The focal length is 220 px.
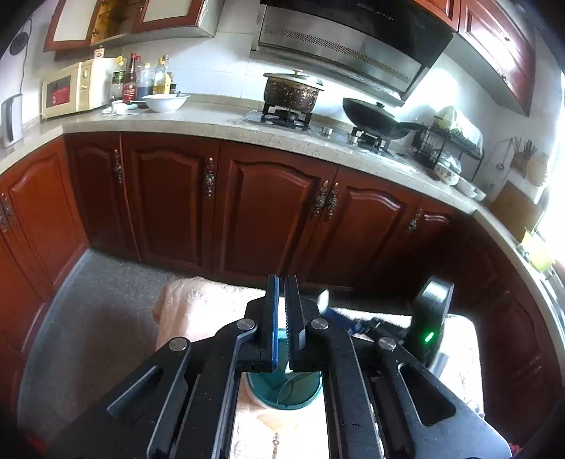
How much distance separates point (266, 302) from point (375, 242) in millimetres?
904

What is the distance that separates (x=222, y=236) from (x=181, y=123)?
1.555ft

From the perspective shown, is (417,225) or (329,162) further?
(417,225)

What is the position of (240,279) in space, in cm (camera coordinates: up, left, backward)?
(-23.6, 19.1, -104.4)

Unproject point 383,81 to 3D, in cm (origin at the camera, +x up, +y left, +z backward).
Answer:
(80.9, -56.0, -86.8)

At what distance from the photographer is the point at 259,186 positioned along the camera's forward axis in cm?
74.2

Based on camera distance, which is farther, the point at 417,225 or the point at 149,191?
the point at 417,225

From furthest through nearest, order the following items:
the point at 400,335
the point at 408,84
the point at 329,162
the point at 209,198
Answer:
the point at 408,84 → the point at 209,198 → the point at 329,162 → the point at 400,335

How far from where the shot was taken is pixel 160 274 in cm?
103.4

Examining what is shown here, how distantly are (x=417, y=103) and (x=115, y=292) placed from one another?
6.559 feet

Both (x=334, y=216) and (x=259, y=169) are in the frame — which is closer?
(x=259, y=169)

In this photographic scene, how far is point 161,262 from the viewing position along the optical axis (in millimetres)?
977

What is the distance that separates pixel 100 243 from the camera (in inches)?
35.93

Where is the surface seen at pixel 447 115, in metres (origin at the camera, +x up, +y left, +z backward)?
(0.675, -0.981, -0.843)

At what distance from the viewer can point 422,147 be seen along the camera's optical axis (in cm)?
108.6

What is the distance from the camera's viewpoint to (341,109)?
105.2 cm

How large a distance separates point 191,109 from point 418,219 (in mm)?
1069

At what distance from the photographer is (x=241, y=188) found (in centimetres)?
74.4

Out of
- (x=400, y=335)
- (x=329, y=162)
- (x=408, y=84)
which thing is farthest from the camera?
(x=408, y=84)

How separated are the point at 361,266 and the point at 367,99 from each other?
36.32 inches

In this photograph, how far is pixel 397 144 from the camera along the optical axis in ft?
3.761

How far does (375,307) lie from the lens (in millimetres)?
1153

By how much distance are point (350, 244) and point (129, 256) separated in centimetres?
110.8
